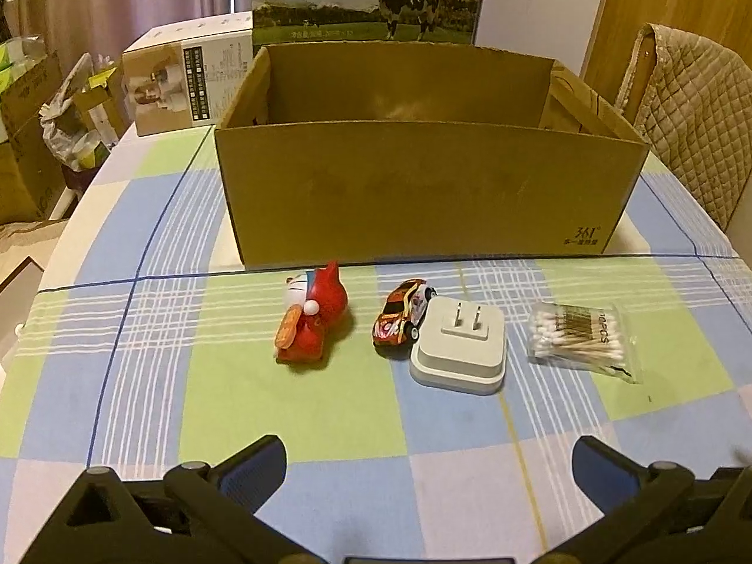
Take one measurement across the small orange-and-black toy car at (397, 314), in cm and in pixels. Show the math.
Real span ≈ 2.9 cm
Endpoints: (382, 308), (420, 324)
Span in pixels = √((420 - 382)² + (324 - 308)²) = 41 px
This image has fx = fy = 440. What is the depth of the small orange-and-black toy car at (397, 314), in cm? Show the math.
Depth = focal length × real span / span in pixels = 440 × 2.9 / 41 = 31.1 cm
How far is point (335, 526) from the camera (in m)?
0.230
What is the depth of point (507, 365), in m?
0.318
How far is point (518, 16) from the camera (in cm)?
92.1
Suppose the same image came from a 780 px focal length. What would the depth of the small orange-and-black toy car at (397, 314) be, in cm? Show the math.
Depth = focal length × real span / span in pixels = 780 × 2.9 / 41 = 55.2 cm
